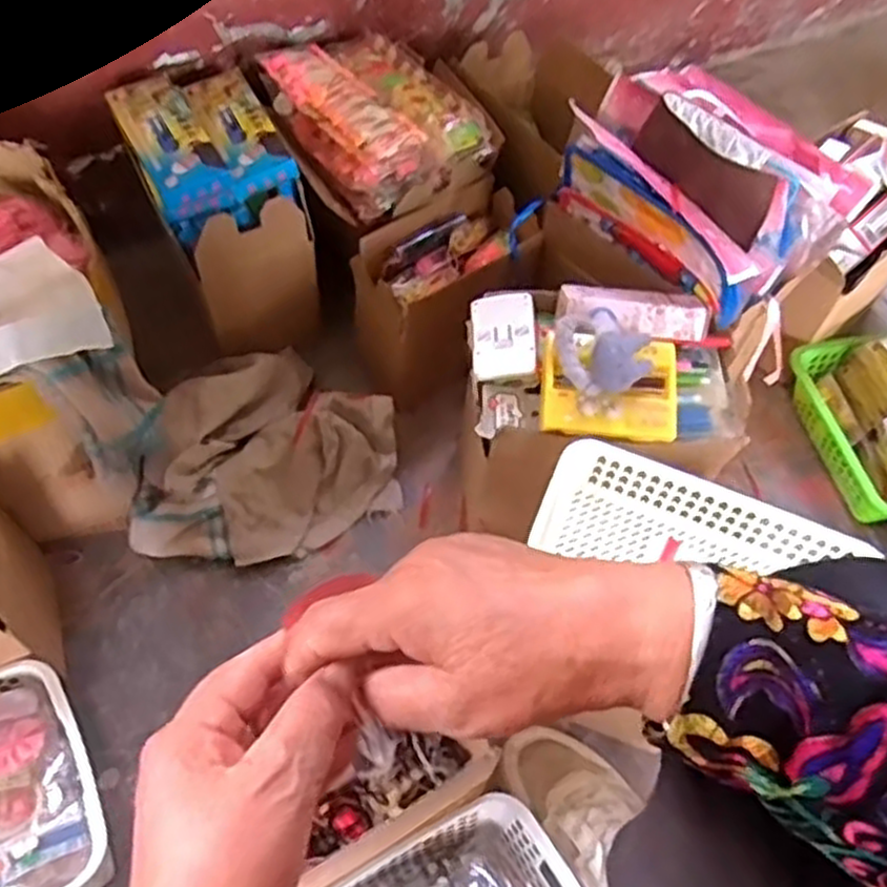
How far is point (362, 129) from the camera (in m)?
0.877
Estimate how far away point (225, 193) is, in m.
0.834
